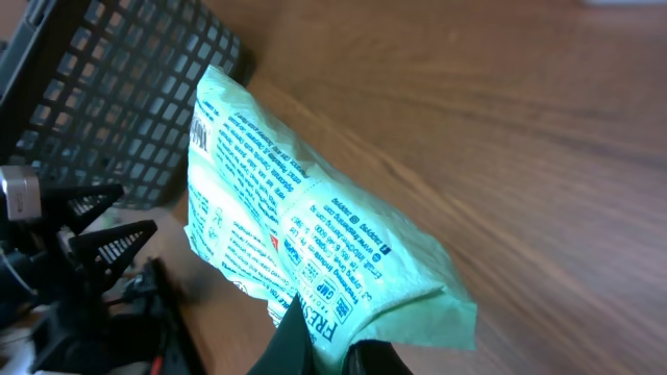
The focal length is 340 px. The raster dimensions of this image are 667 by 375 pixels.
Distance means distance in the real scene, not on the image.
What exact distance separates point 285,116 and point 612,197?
39.7 cm

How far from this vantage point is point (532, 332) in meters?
0.254

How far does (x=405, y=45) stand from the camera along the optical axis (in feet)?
1.351

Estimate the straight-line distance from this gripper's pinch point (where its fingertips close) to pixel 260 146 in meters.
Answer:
0.052

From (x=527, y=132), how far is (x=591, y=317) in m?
0.153

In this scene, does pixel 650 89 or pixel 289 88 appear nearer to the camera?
pixel 650 89

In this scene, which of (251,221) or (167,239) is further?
(167,239)

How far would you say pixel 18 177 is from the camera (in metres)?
0.301

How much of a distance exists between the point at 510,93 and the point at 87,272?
446 millimetres

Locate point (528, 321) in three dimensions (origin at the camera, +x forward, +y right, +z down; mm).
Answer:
(257, 152, 104)

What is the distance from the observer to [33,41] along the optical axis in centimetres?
37.7

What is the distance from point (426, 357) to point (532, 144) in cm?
20.8

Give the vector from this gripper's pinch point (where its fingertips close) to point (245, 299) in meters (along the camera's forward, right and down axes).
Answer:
(0.350, -0.112, 0.115)

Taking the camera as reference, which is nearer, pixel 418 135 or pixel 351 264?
pixel 351 264

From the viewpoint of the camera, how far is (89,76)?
16.77 inches

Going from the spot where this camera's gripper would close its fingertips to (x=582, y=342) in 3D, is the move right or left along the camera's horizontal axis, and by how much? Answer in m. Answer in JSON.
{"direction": "right", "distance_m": 0.177}

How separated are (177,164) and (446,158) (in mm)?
438

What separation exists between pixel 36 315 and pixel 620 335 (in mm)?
556

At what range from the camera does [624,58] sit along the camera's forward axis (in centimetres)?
27.2

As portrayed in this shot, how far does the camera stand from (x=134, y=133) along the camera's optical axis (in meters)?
0.492

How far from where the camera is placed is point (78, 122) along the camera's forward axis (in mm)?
443

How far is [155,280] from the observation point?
0.549 m

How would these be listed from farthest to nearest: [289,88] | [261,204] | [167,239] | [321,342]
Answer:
1. [167,239]
2. [289,88]
3. [261,204]
4. [321,342]

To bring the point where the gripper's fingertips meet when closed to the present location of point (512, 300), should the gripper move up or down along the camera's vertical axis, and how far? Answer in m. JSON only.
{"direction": "down", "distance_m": 0.057}

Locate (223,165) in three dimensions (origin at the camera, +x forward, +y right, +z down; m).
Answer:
(0.109, -0.035, -0.007)

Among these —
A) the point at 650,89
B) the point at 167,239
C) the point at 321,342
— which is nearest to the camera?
the point at 321,342

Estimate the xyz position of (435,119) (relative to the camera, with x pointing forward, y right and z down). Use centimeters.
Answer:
(35.8, 11.1, -7.1)
